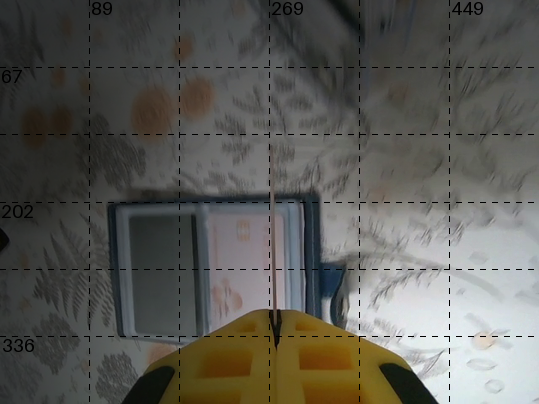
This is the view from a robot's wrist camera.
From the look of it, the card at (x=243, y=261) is 21 centimeters from the camera.
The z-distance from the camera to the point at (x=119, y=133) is 26 centimeters.
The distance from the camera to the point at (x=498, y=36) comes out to 16 centimeters.
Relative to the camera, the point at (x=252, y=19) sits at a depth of 21 centimeters.
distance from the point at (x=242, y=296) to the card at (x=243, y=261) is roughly 2 centimeters
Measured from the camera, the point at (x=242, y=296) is 21 centimeters away.
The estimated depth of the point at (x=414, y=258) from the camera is 18 centimeters.
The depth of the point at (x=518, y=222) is 16 centimeters.
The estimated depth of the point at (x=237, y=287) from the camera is 21 centimeters.
